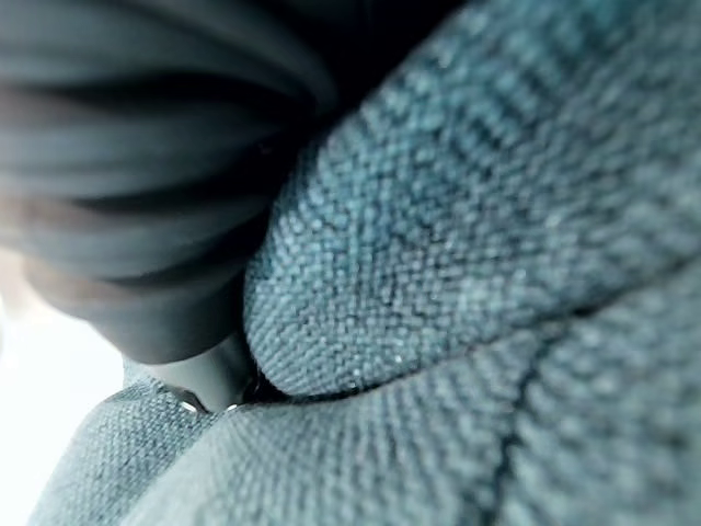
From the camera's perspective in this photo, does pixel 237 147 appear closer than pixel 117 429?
Yes

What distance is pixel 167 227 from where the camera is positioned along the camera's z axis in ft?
0.152

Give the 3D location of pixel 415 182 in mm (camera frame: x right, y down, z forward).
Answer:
(8, -11, 38)

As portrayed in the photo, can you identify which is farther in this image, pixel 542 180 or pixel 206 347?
pixel 206 347

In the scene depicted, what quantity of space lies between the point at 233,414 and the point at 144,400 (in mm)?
34

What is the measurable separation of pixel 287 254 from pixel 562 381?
1.36 inches

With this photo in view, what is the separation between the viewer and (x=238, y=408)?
6.8 cm

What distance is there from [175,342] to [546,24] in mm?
69

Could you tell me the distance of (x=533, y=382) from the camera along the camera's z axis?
0.104ft

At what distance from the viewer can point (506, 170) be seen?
0.035 metres

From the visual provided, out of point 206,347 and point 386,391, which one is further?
point 206,347

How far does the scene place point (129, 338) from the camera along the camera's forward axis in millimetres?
62

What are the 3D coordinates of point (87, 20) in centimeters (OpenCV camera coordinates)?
(-2.4, -2.4, 3.1)

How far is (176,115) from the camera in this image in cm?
3.9

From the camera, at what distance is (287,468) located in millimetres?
44

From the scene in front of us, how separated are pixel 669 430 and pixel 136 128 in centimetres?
5.7

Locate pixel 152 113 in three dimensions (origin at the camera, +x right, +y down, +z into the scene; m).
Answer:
(-0.022, -0.018, 0.038)

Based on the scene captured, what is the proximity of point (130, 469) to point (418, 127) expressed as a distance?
8.9 cm

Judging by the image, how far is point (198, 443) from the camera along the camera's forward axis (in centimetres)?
6.4

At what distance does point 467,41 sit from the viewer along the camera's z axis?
0.032m
